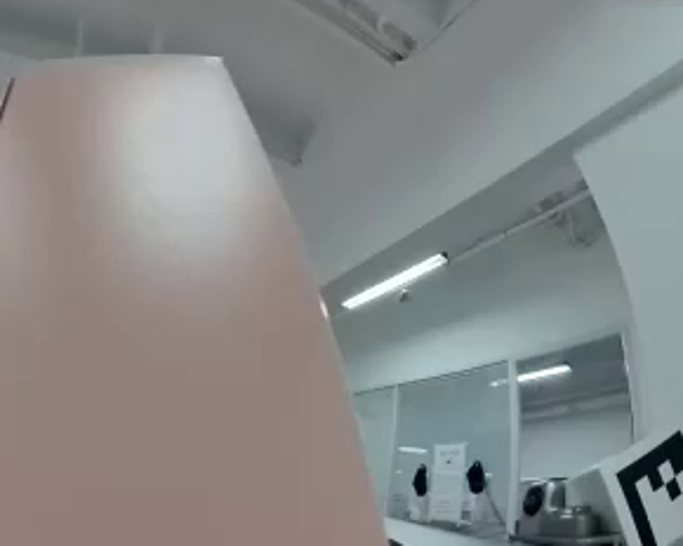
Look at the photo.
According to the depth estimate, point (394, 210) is 1.8 m from the camera.
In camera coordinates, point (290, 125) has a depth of 2.8 m.
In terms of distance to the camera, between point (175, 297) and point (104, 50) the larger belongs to point (104, 50).
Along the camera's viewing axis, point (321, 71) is 2.4 m out.
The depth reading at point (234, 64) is 2.3 m.
